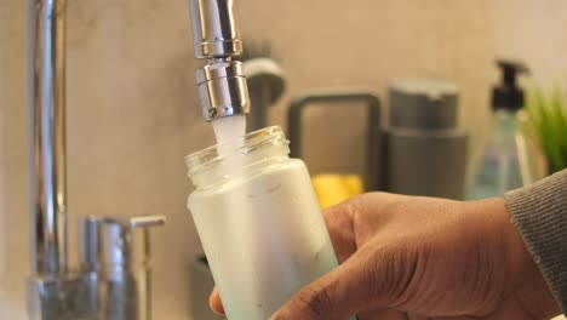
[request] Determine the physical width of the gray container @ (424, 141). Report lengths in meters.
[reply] 0.09 metres
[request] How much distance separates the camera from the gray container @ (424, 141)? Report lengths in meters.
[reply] 1.22 metres
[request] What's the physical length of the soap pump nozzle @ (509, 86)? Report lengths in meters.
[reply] 0.05 metres
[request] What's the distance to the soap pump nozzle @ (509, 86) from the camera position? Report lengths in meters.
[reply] 1.24 metres
